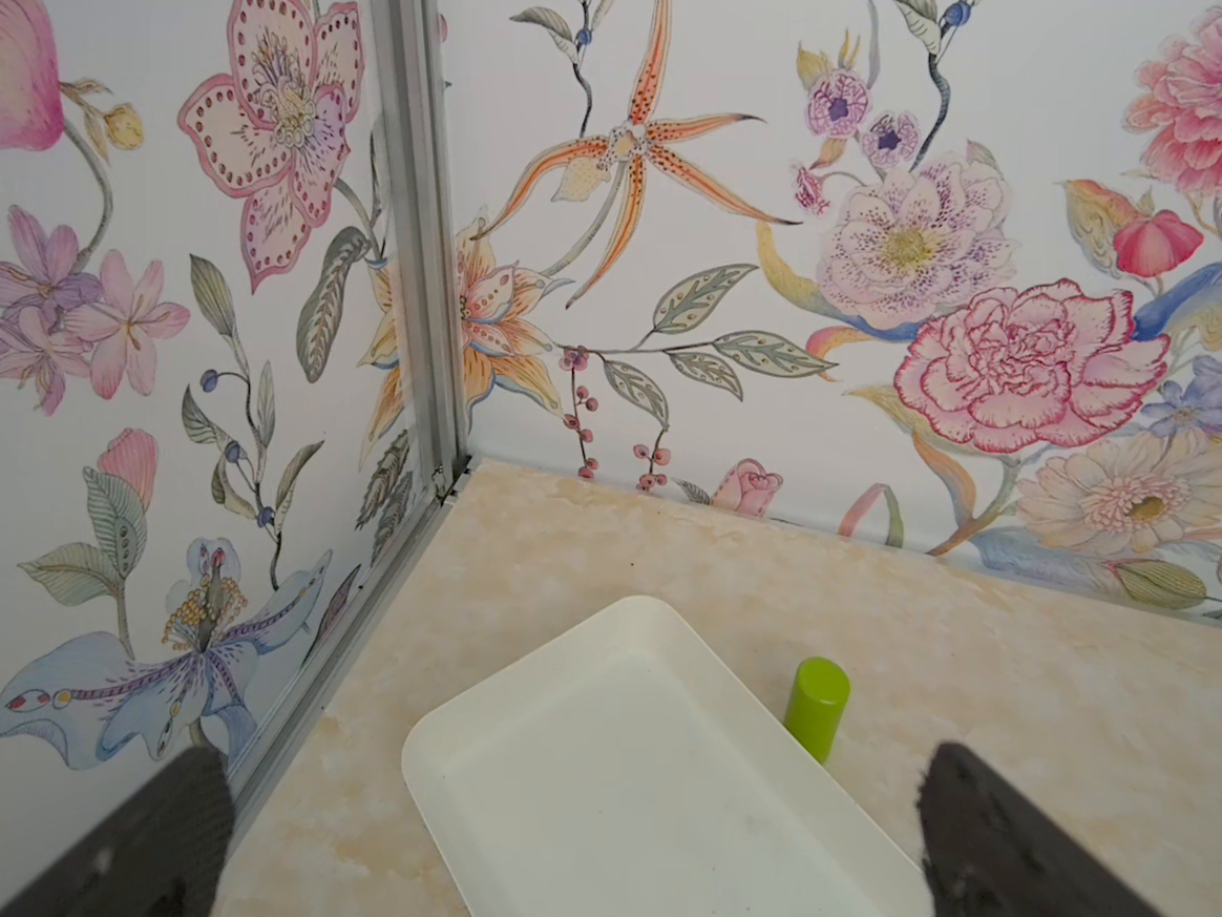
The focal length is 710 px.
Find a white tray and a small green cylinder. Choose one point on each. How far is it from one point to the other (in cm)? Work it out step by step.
White tray: pixel (682, 886), depth ≈ 36.6 cm
Small green cylinder: pixel (822, 688), depth ≈ 39.7 cm
Difference in the image plane ≈ 11.8 cm
Depth difference = 39.7 - 36.6 = 3.1 cm
Distance = √(difference in the image plane² + depth difference²) = √(11.8² + 3.1²) = 12.2 cm
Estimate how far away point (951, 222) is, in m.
0.463
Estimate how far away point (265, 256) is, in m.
0.410
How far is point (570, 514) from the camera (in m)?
0.591
